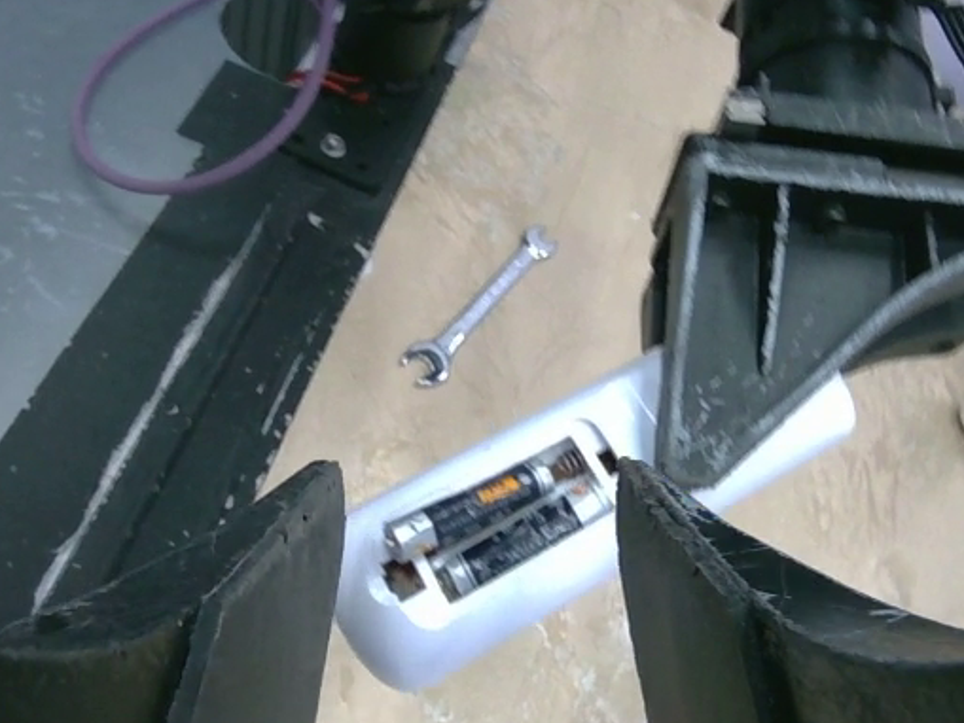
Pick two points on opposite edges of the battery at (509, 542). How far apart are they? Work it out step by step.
Real span ≈ 4.4 cm
Edges: (439, 583), (600, 491)
Span in pixels = √((600 - 439)² + (583 - 491)²) = 185 px
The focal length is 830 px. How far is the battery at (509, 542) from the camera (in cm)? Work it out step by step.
Distance = focal length × real span / span in pixels = 830 × 4.4 / 185 = 19.7 cm
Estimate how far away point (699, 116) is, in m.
0.61
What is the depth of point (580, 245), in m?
0.51
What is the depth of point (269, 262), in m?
0.44
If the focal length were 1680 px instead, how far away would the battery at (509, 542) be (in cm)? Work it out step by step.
Distance = focal length × real span / span in pixels = 1680 × 4.4 / 185 = 40.0 cm
